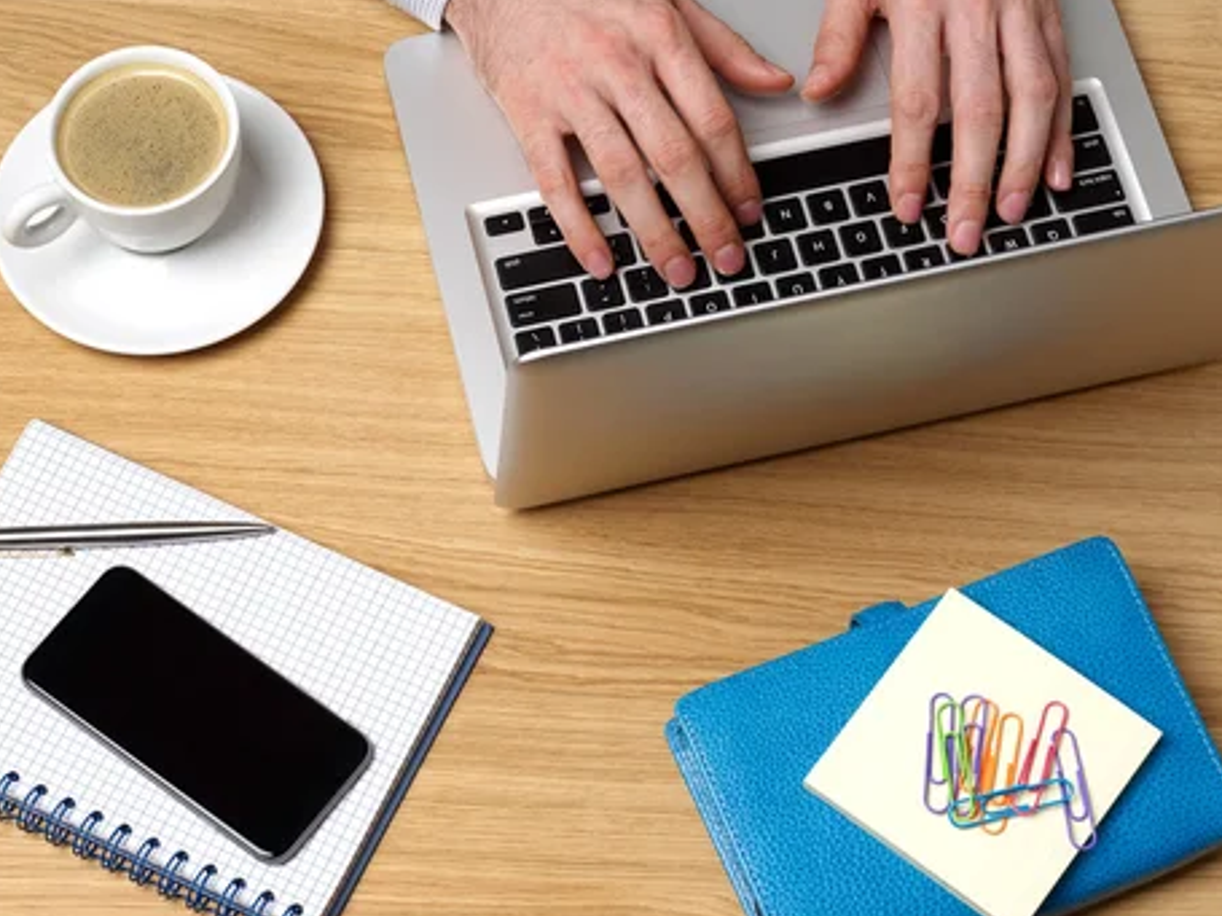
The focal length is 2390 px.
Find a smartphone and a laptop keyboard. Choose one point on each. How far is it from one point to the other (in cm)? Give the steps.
Smartphone: at (197, 713), depth ≈ 98.1 cm
Laptop keyboard: at (785, 245), depth ≈ 103.7 cm
Gap across the image ≈ 31.4 cm
Depth gap = 103.7 - 98.1 = 5.6 cm
Total distance = sqrt(gap across the image^2 + depth gap^2) = sqrt(31.4^2 + 5.6^2) = 31.9 cm
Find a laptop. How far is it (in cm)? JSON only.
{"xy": [831, 264], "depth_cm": 103.3}
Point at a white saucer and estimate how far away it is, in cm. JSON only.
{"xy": [178, 278], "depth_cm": 103.9}
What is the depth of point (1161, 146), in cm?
108.9
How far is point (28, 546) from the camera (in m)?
1.003
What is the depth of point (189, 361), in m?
1.038
